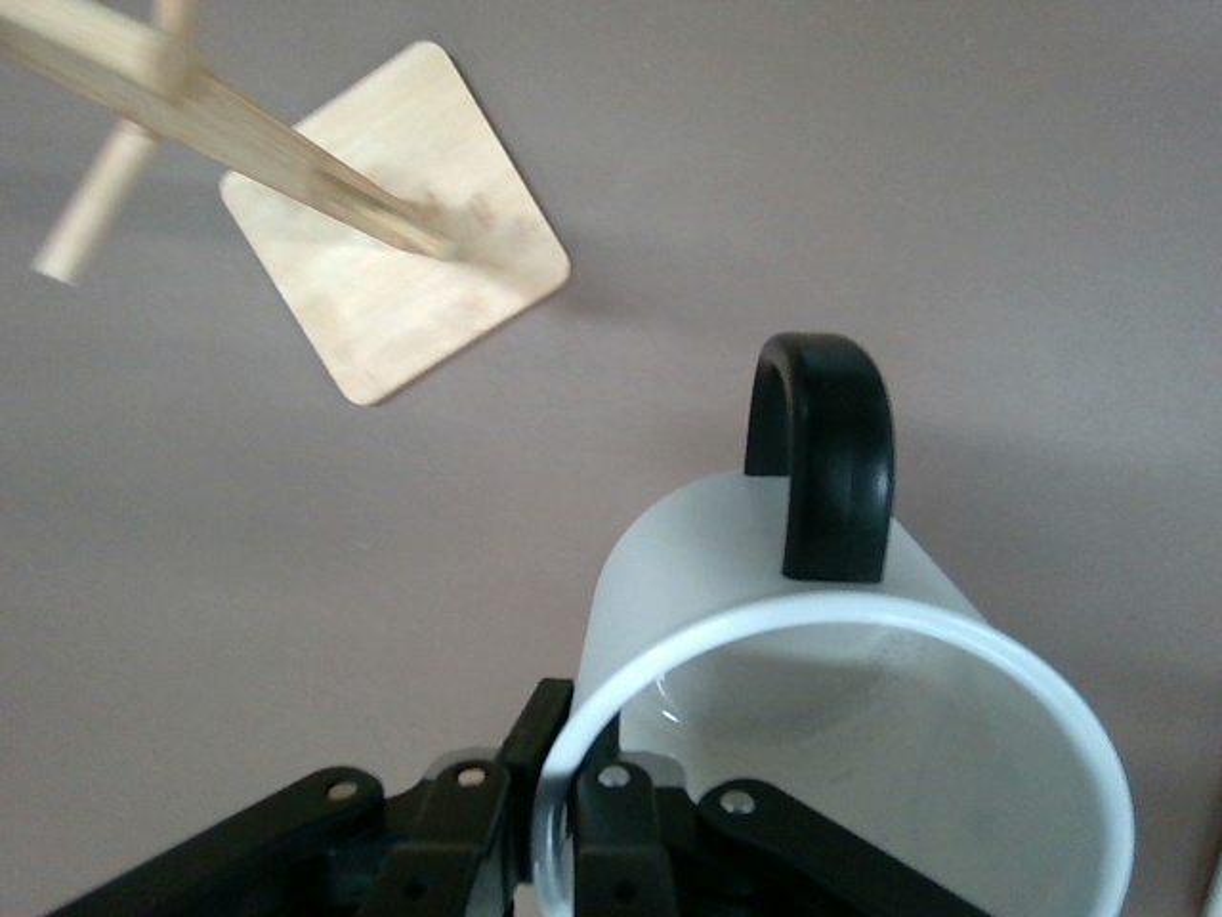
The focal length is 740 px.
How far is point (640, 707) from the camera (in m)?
0.197
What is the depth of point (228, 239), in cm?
45.6
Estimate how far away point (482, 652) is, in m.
0.478
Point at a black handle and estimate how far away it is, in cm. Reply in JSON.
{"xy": [823, 459], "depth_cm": 10.9}
